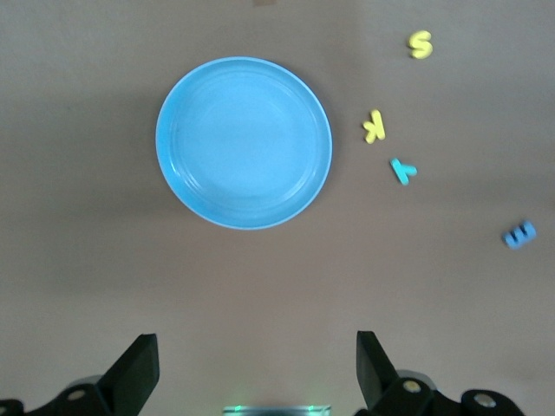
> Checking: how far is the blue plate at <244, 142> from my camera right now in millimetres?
Approx. 394 mm
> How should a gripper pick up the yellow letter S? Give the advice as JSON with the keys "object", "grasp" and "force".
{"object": "yellow letter S", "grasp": "come down from above and pinch it across its narrow sides", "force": "gentle"}
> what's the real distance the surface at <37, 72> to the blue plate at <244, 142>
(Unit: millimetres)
Approx. 237 mm
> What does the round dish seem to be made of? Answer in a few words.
Smooth, shiny plastic
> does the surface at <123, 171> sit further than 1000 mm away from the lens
No
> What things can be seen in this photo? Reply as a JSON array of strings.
["blue plate", "yellow letter S", "yellow letter shaped like an X or Y", "light blue letter Y", "blue letter E", "two black gripper fingers", "greyish-brown surface", "part of an object with green lights at the bottom edge"]
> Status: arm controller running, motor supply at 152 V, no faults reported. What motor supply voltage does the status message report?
The status message reports a motor supply of 152 V.
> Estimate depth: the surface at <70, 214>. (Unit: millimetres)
Approx. 438 mm
